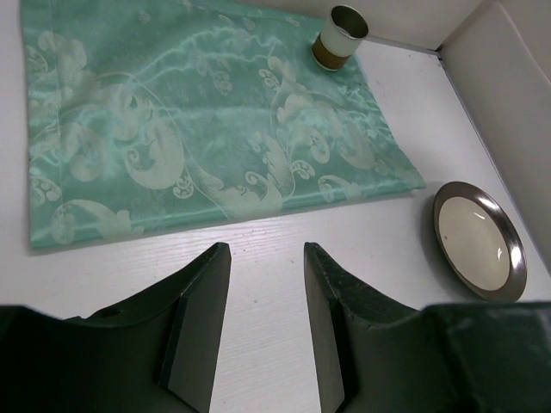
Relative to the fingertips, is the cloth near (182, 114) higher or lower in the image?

Higher.

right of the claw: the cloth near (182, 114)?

No.

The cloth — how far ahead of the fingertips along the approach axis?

30.2 centimetres.

